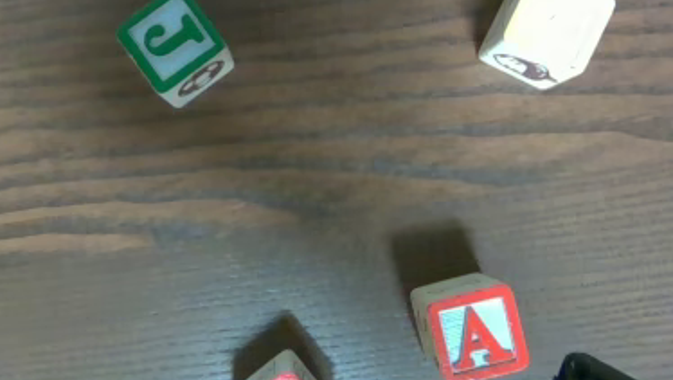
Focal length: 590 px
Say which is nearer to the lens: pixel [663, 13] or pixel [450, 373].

pixel [450, 373]

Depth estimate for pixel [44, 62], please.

about 22.5 cm

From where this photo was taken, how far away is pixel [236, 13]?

about 23.2 cm

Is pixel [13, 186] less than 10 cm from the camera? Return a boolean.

false

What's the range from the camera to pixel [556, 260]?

about 24.1 cm

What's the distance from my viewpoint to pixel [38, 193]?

about 22.4 cm

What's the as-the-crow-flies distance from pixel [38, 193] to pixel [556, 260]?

about 20.8 cm

